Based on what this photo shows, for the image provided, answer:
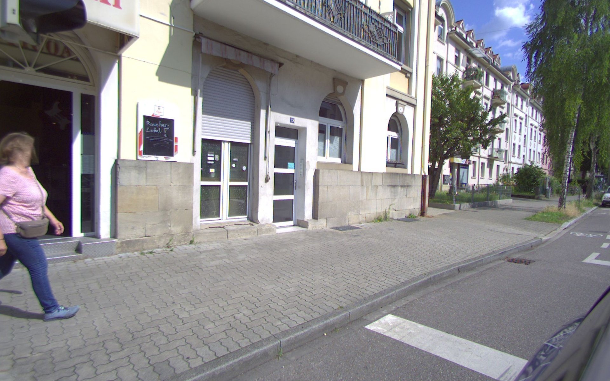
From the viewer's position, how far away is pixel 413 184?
454 inches

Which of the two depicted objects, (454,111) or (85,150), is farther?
(454,111)

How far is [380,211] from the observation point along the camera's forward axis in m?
10.1

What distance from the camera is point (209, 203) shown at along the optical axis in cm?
649

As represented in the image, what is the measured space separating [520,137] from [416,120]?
42.1 m

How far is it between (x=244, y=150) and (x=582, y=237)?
9897mm

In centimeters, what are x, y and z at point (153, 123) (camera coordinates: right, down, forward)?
(-247, -102, 528)

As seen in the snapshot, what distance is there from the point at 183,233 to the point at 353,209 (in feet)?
16.4

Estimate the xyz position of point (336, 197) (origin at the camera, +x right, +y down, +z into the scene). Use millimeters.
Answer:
(982, 279, 8605)

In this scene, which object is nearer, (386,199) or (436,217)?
(386,199)

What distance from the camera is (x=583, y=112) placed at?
15266mm

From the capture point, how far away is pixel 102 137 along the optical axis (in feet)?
16.2

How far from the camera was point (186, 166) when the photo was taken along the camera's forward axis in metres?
5.70

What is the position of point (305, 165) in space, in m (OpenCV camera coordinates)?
(0.11, -0.53, 8.01)

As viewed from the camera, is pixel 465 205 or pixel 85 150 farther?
pixel 465 205

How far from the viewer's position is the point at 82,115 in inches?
197

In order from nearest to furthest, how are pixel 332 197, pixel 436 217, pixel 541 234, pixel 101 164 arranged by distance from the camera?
pixel 101 164
pixel 332 197
pixel 541 234
pixel 436 217

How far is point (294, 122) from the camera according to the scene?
7.61 meters

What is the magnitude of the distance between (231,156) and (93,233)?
2.81 metres

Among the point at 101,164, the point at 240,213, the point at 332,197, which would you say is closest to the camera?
the point at 101,164

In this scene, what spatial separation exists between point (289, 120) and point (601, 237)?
31.4 ft

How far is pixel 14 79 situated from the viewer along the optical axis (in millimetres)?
4455

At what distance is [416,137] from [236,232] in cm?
806
